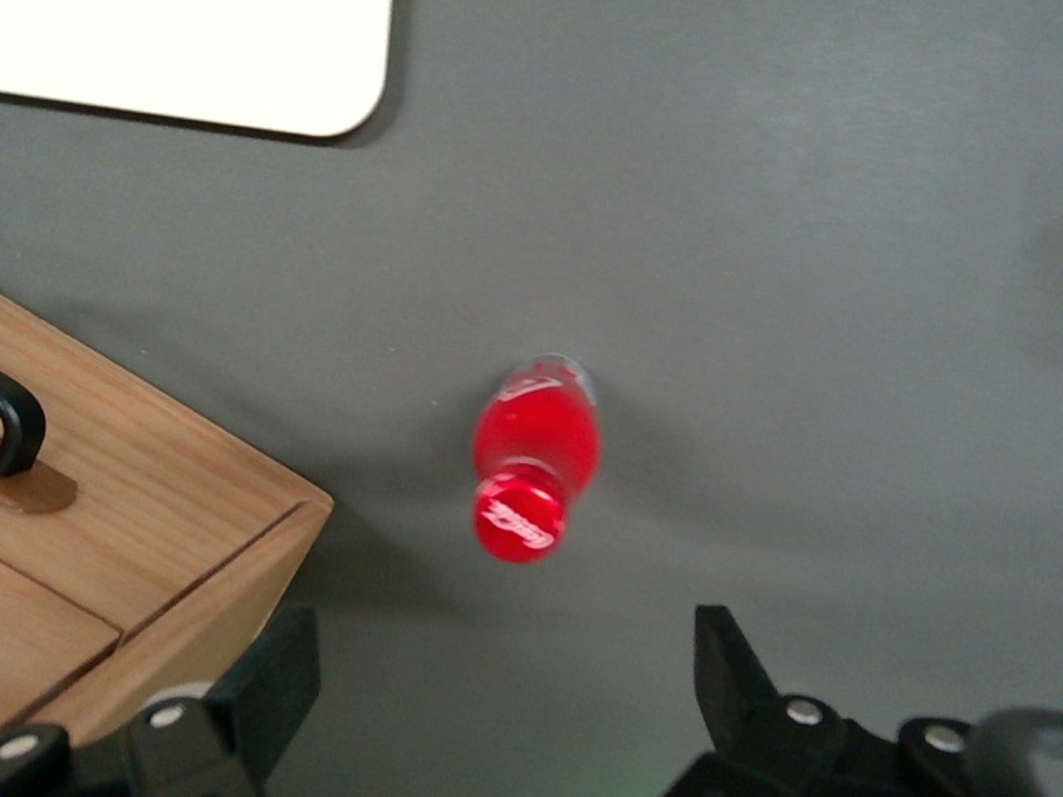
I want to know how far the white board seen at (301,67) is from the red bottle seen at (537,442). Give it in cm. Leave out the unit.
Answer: 24.8
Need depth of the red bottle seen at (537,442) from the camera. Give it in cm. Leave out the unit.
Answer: 23.3
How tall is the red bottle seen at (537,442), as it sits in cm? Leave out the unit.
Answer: 18.5
